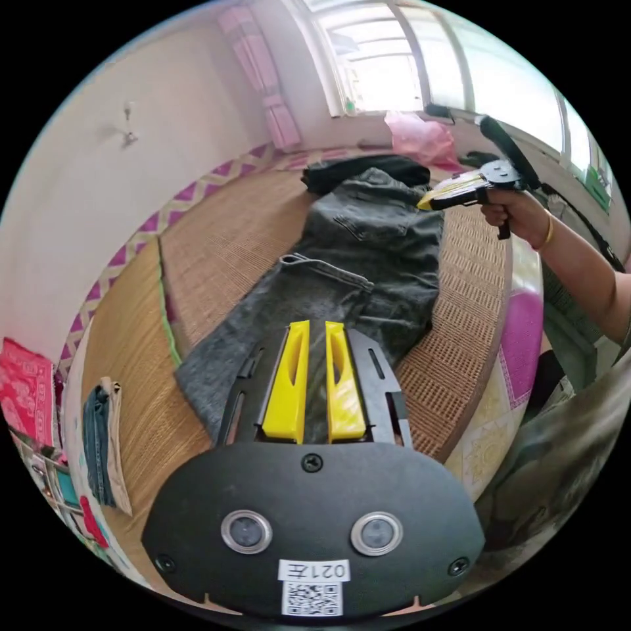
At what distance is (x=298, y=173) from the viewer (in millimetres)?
1218

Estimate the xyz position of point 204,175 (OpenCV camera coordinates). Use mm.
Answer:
(-1386, -1754, 1560)

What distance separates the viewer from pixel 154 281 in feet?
3.238

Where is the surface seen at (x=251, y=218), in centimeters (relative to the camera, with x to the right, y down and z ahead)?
(-41.1, -62.6, 99.0)

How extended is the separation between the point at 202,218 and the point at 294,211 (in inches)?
40.30

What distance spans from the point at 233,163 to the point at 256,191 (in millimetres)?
1227

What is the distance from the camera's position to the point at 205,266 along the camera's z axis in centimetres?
86.5

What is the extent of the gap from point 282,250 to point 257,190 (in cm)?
97.3

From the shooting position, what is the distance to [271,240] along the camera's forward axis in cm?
81.4

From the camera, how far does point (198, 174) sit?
4.945 feet

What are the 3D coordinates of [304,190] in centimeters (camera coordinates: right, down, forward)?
(-8.8, -82.2, 100.3)

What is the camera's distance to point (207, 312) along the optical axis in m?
0.690

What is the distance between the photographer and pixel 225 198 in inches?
54.26

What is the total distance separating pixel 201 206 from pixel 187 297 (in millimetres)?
1461

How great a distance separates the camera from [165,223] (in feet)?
5.084

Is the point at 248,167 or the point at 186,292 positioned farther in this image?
the point at 248,167

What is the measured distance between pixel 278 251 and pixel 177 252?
3.158 ft

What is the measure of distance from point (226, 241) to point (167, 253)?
2.529ft

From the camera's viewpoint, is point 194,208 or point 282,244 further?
point 194,208

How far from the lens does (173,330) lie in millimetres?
689
